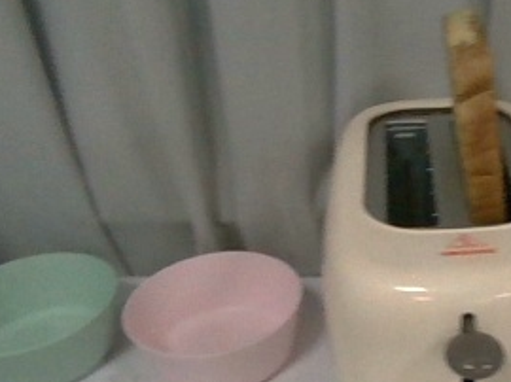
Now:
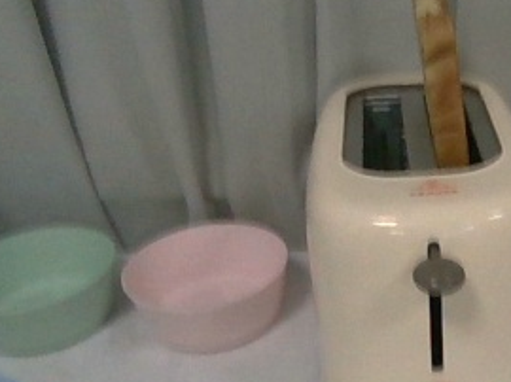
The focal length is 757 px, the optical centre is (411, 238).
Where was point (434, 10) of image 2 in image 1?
[468, 38]
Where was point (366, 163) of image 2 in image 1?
[390, 207]
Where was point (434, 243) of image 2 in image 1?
[468, 313]
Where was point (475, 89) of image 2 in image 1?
[510, 117]
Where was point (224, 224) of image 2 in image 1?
[233, 254]
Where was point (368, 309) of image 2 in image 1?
[392, 381]
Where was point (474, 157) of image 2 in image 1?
[510, 205]
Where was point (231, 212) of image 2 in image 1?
[242, 237]
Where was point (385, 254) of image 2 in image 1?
[412, 323]
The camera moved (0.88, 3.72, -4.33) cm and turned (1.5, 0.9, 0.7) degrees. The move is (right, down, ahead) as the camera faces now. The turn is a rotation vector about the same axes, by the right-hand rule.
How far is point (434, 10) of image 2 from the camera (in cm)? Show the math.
Match in image 1: (468, 38)
Lens distortion: small
Without the rotation = (468, 38) rotated by (-1.5, -0.9, -0.7) degrees = (453, 59)
Parallax in y = 59 - 10 = 49 px
Pixels from centre = 59 - 238 = -179 px
Depth = (focal length * move down - pixels from centre * move ahead) / parallax = (757 * 3.72 - (-179) * (-4.33)) / 49 = (2816.04 - 775.07) / 49 = 2040.97 / 49 = 41.7 cm
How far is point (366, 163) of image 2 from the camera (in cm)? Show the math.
Match in image 1: (390, 207)
Lens distortion: small
Without the rotation = (390, 207) rotated by (-1.5, -0.9, -0.7) degrees = (378, 227)
Parallax in y = 227 - 163 = 64 px
Pixels from centre = 227 - 238 = -11 px
Depth = (focal length * move down - pixels from centre * move ahead) / parallax = (757 * 3.72 - (-11) * (-4.33)) / 64 = (2816.04 - 47.63) / 64 = 2768.41 / 64 = 43.3 cm
